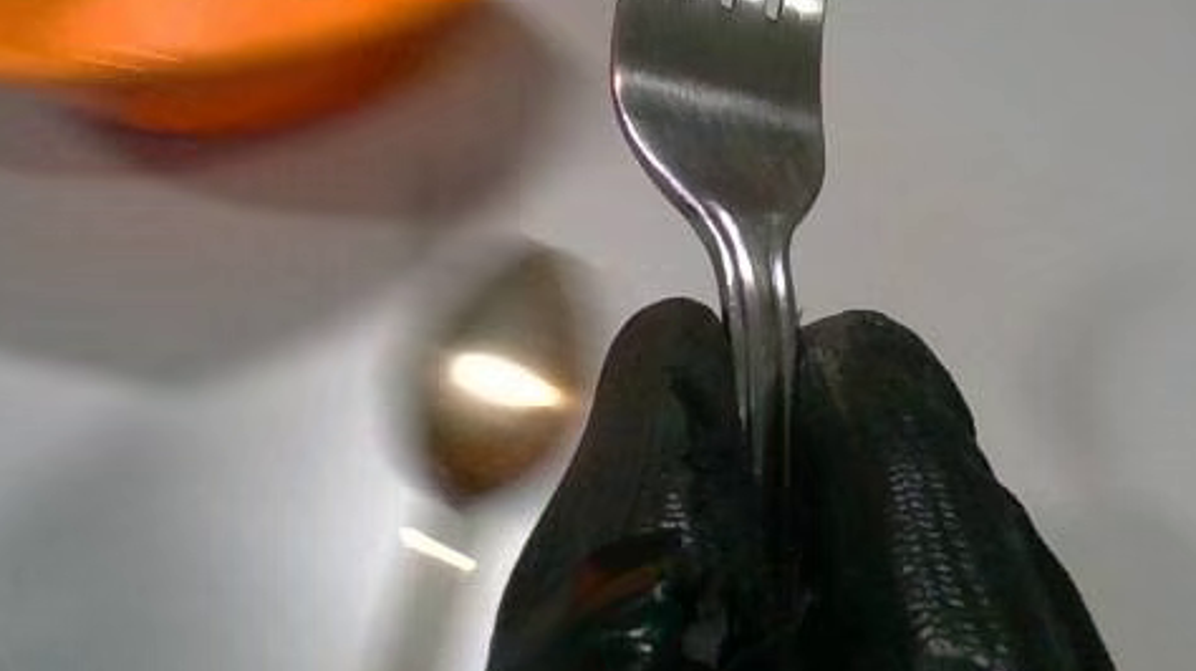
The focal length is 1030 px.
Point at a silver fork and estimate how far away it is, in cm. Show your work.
Pixel: (717, 59)
Edges: (621, 126), (825, 147)
Size in the image = sqrt((825 - 621)^2 + (147 - 126)^2) = 205 px
Actual size: about 2.3 cm
Depth = focal length * actual size / size in the image = 1030 * 2.3 / 205 = 11.6 cm
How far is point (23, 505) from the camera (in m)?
0.20
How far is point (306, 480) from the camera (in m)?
0.21
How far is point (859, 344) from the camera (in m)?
0.09
